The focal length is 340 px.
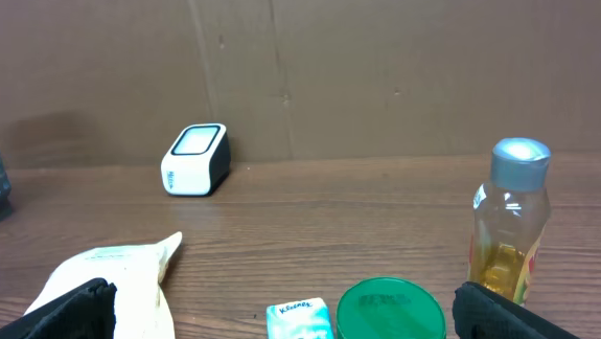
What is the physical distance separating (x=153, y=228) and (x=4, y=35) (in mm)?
568

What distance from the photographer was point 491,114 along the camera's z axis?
1.807 feet

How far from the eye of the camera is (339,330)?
0.20 meters

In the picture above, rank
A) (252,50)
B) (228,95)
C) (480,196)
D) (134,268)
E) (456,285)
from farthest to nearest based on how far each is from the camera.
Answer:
(228,95) > (252,50) > (134,268) > (456,285) > (480,196)

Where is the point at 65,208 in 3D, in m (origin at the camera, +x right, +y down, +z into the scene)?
(-0.411, 0.069, 0.578)

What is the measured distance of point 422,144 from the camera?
23.37 inches

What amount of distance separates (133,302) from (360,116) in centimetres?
44.3

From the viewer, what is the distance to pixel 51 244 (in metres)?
0.48

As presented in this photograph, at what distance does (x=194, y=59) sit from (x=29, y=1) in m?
0.35

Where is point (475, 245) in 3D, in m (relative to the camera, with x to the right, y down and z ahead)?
(0.127, 0.055, 0.249)

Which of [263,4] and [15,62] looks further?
[15,62]

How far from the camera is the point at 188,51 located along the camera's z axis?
611 mm

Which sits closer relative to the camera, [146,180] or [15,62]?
[146,180]

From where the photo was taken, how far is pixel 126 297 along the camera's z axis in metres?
0.31

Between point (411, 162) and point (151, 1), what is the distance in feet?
1.74

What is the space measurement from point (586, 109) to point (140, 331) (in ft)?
2.17

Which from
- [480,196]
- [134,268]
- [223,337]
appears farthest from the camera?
[134,268]

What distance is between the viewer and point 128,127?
2.317 feet

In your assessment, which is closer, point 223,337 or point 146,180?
point 223,337

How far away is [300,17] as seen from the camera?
0.55 m

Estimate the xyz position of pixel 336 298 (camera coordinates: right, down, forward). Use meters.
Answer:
(0.034, 0.125, 0.328)

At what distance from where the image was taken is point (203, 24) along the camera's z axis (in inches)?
23.00

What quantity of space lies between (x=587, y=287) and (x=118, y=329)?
41.9 centimetres
